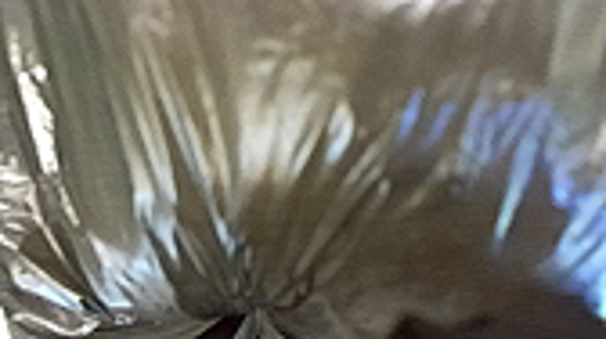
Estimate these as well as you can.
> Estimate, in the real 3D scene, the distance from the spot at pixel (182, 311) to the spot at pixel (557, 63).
About 6.9 inches.
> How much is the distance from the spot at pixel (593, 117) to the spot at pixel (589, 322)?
About 3.9 inches.
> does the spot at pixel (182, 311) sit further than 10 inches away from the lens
No.
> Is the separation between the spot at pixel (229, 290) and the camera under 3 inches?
No.
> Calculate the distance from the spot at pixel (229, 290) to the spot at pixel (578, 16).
About 6.4 inches.
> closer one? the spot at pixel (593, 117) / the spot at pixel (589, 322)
The spot at pixel (593, 117).
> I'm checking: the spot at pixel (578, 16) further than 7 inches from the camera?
No.
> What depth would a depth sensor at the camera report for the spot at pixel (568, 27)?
About 4.5 inches.
